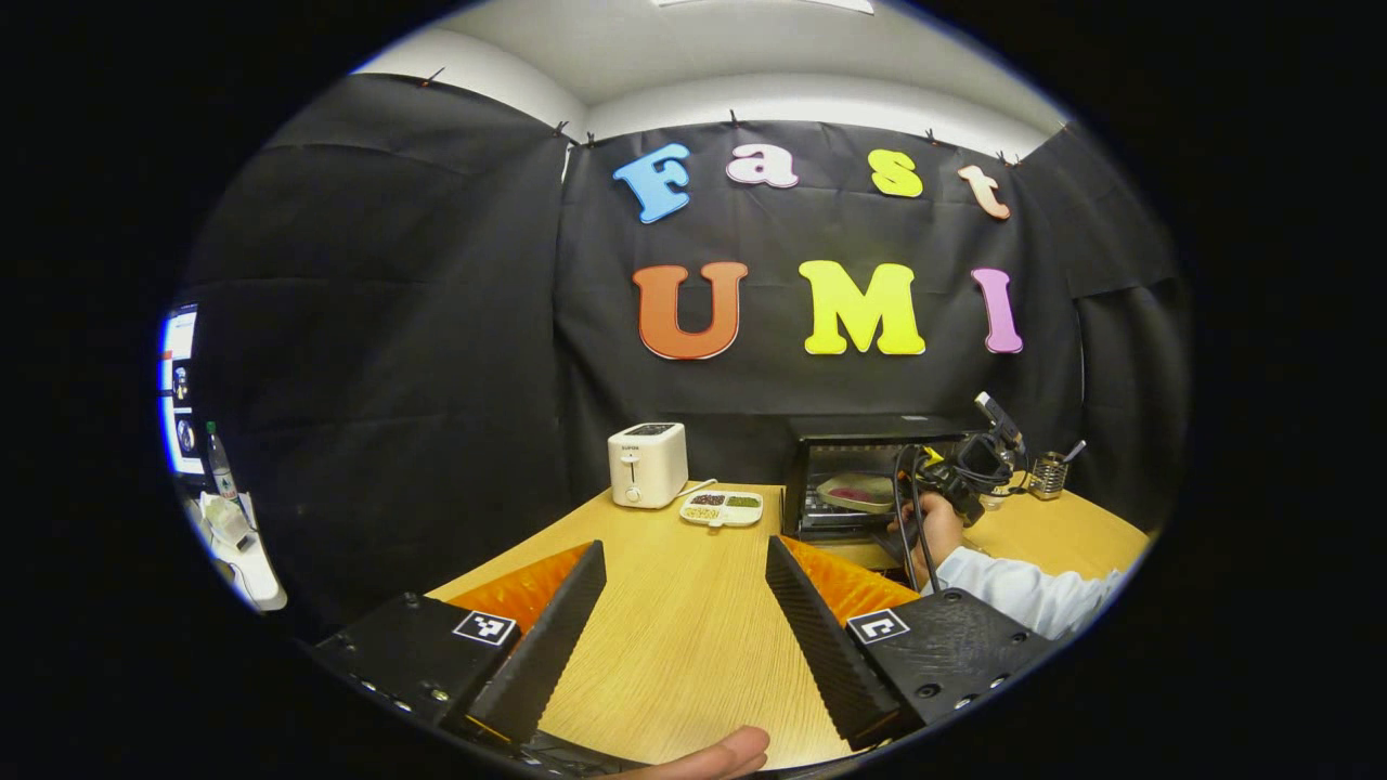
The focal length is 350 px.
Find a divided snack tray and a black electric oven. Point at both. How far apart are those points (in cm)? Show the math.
Divided snack tray: at (722, 508), depth: about 59.6 cm
Black electric oven: at (867, 477), depth: about 56.9 cm
Difference across the image: about 27.8 cm
Depth difference = 59.6 - 56.9 = 2.7 cm
Straight-line distance = sqrt(difference across the image^2 + depth difference^2) = sqrt(27.8^2 + 2.7^2) = 27.9 cm
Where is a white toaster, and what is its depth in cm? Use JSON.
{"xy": [648, 464], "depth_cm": 61.0}
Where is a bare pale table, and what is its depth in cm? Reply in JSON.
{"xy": [672, 585], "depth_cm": 37.4}
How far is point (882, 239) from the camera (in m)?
0.771
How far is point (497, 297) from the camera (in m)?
0.735
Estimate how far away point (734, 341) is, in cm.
85.8
